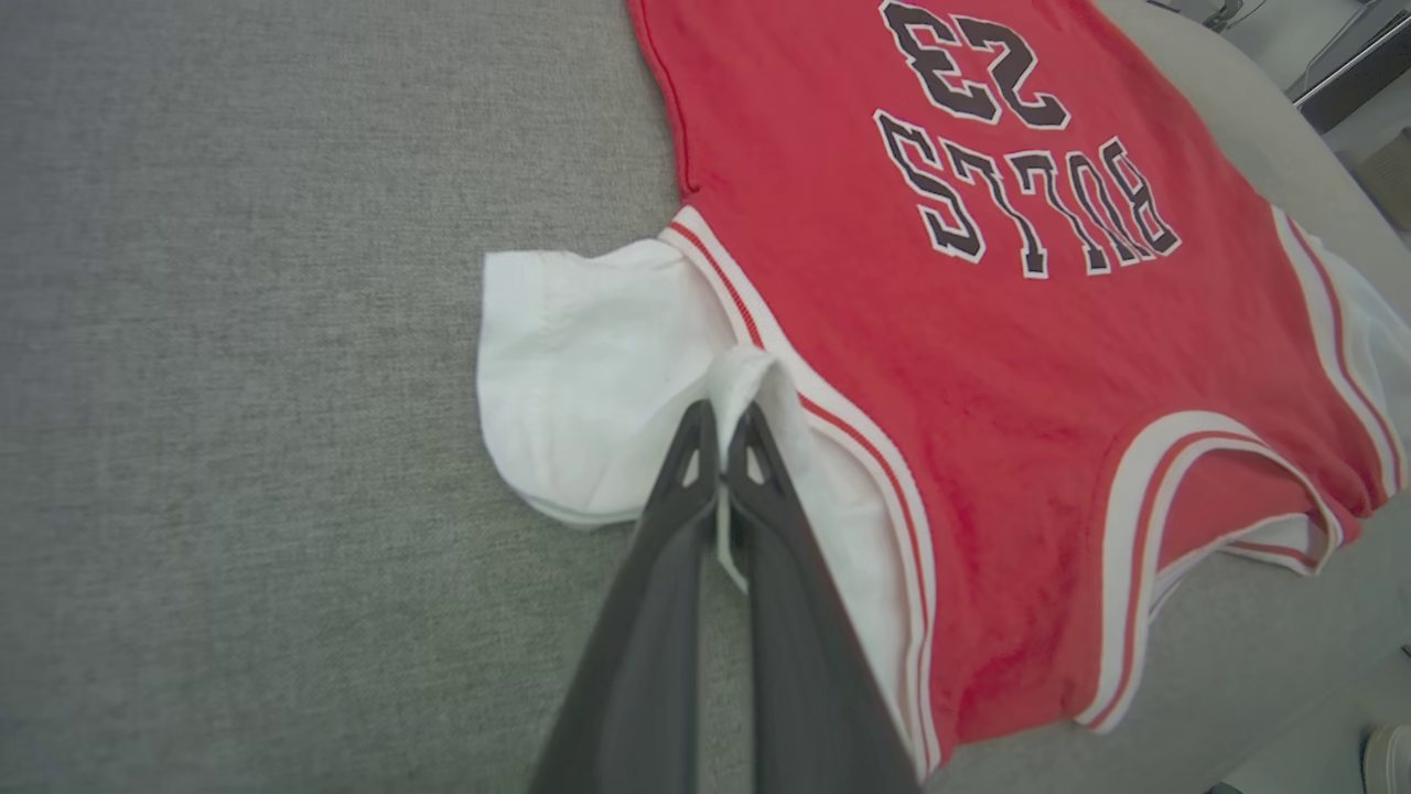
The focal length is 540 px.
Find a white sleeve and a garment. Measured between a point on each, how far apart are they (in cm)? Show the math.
White sleeve: at (604, 334), depth ≈ 13.6 cm
Garment: at (1095, 362), depth ≈ 19.1 cm
Offset in the image plane ≈ 16.6 cm
Depth offset = 19.1 - 13.6 = 5.5 cm
Total distance = √(offset in the image plane² + depth offset²) = √(16.6² + 5.5²) = 17.5 cm
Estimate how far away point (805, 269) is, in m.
0.167
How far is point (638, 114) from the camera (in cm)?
17.8
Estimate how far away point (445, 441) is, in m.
0.126
